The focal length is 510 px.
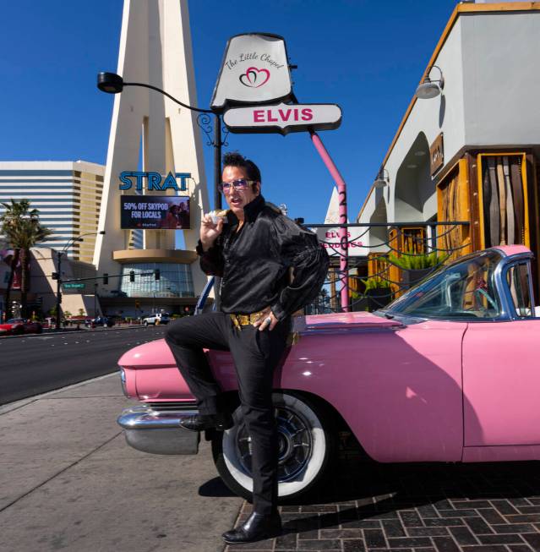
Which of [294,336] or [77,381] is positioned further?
[77,381]

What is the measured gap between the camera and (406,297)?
3760mm

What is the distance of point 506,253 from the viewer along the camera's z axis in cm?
307

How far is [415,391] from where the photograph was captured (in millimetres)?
2717

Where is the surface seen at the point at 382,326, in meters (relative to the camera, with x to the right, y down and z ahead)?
(0.67, 0.30, 3.04)

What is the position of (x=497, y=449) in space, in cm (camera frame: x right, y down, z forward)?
(121, 92, 271)

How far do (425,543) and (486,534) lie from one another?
12.9 inches

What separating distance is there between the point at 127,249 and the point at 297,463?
78.2 metres

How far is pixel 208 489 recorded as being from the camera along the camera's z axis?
10.8 ft

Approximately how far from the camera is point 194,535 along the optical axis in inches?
102

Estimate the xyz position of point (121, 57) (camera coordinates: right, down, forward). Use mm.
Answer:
(-21298, -31221, 72938)

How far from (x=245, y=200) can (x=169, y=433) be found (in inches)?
53.2

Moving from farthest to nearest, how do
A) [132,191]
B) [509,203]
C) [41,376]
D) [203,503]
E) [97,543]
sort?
[132,191] > [41,376] > [509,203] > [203,503] > [97,543]

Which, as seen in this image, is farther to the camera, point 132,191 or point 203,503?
point 132,191

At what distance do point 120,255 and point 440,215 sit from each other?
231ft

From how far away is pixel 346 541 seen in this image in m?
2.45

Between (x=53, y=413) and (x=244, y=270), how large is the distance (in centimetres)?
443

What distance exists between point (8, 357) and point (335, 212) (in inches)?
529

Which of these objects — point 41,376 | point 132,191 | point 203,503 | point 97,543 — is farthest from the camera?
point 132,191

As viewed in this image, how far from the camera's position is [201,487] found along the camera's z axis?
3322mm

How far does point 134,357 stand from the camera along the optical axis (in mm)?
2896

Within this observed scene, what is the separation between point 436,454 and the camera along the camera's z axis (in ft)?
8.92

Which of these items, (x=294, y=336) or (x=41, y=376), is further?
(x=41, y=376)
